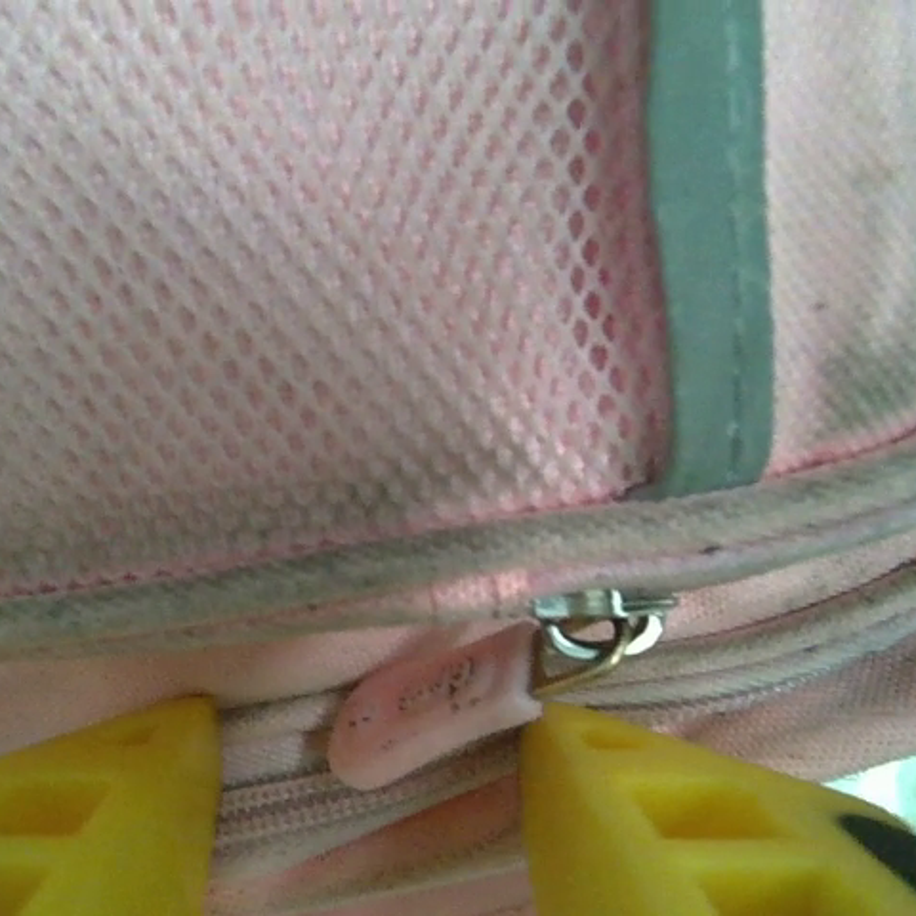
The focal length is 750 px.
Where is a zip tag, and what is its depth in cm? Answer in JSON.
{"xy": [424, 707], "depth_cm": 8.1}
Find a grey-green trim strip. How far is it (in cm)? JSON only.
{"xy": [705, 96], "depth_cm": 5.9}
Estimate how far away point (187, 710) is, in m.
0.086
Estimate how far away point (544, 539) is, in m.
0.066
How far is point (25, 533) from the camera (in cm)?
6.9
